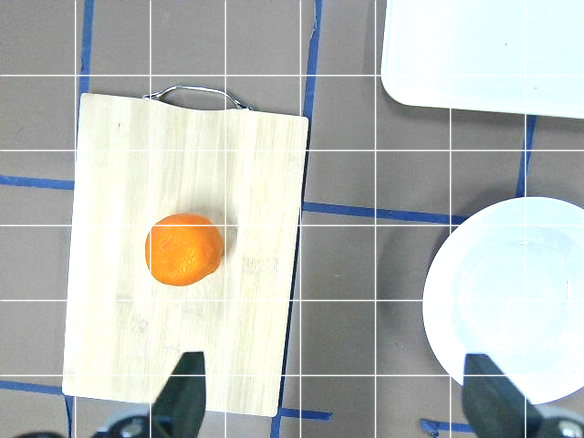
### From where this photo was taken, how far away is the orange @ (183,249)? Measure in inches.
16.0 in.

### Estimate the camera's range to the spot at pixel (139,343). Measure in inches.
18.7 in.

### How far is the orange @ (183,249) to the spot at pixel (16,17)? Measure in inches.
12.4 in.

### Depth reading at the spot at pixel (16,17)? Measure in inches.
17.7 in.

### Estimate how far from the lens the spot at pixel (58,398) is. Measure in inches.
19.3 in.

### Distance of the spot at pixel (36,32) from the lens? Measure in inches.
17.7 in.

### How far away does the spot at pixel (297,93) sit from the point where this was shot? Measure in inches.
17.9 in.

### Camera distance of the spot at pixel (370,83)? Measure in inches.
17.9 in.

